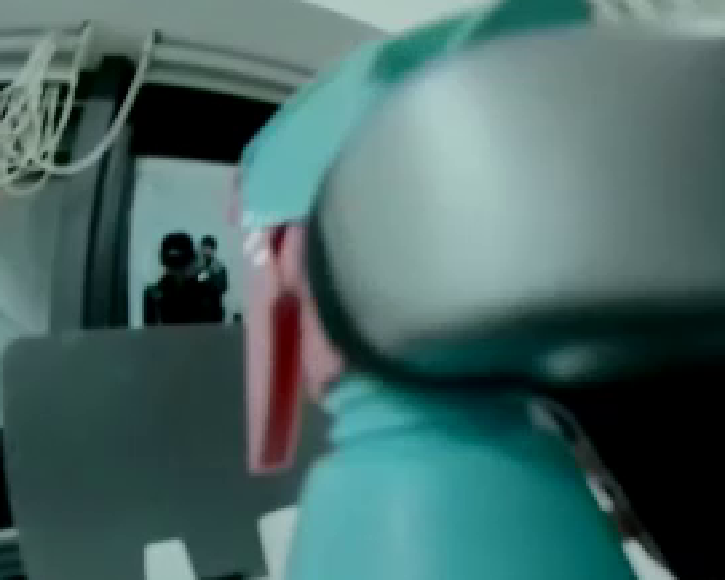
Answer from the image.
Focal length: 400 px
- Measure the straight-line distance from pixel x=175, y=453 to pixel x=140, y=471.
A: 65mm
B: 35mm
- B: 35mm
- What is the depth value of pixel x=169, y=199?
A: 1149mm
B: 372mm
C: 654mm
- A: 1149mm
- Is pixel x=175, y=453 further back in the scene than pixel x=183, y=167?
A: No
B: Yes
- A: No
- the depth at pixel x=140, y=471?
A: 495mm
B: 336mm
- B: 336mm
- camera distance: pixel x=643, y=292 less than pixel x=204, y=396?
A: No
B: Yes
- B: Yes
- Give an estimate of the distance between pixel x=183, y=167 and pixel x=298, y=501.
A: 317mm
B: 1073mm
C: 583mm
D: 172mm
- B: 1073mm
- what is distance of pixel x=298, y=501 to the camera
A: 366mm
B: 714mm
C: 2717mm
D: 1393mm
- A: 366mm
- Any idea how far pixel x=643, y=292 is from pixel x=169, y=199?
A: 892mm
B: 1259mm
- B: 1259mm
